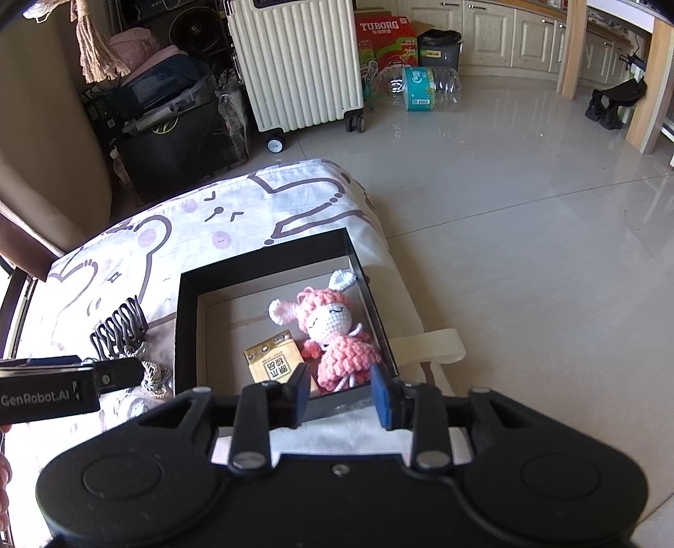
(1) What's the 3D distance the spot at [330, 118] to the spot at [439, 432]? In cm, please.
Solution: 101.0 centimeters
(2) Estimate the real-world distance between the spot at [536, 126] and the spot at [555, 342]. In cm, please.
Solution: 92.3 centimeters
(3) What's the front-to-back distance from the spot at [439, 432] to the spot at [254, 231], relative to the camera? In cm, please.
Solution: 38.9 centimeters
